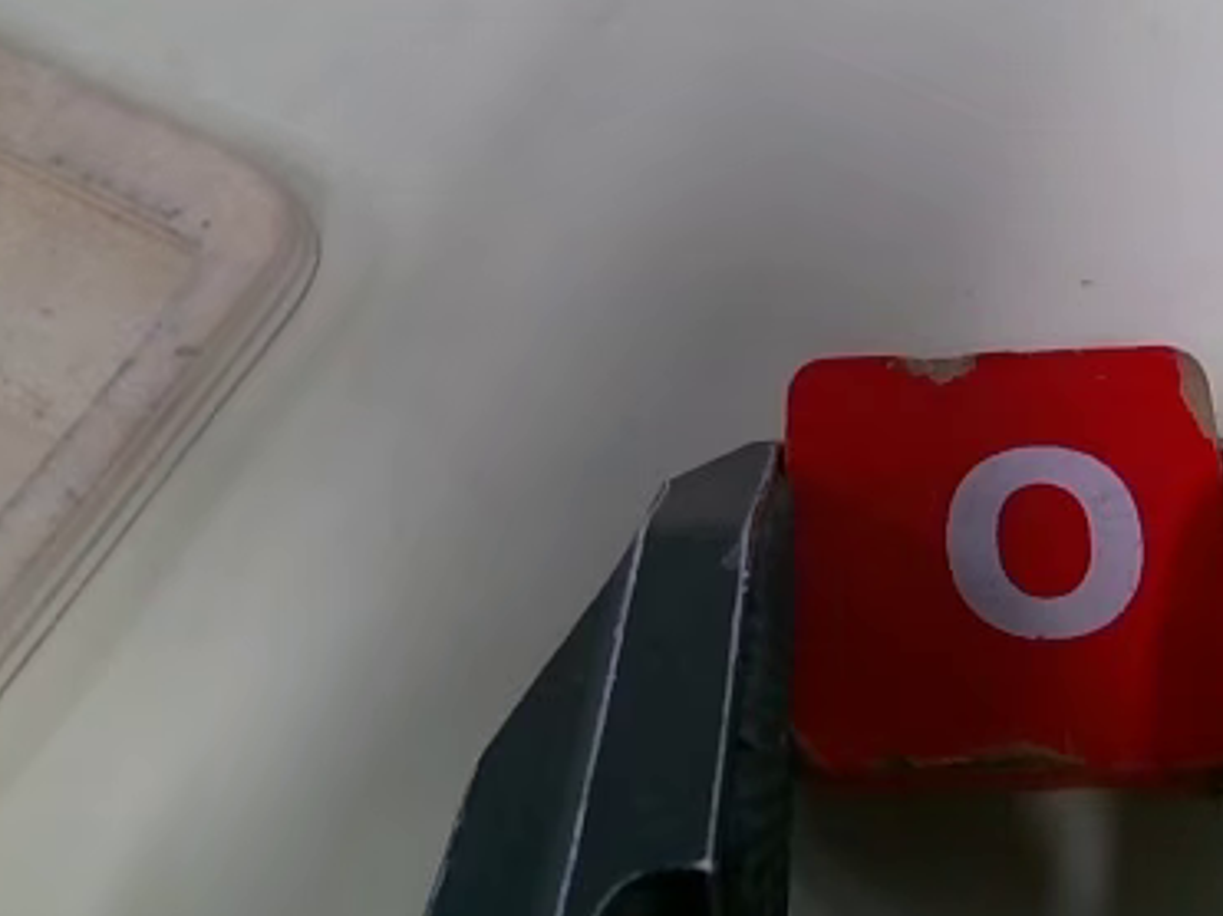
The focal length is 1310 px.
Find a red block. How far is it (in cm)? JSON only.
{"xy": [1016, 611], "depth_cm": 9.2}
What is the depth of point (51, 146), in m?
0.125
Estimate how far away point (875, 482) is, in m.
0.097
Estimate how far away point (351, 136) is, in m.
0.133
